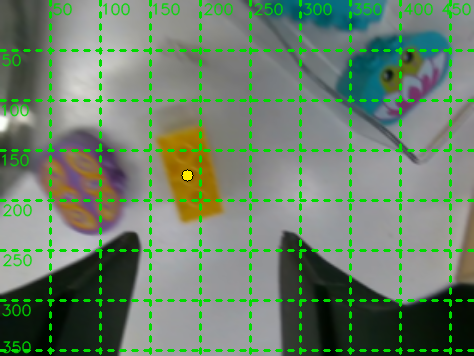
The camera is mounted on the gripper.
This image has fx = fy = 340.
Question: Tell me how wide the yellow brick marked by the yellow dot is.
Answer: 3.0 cm.

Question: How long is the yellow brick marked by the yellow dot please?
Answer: 6.2 cm.

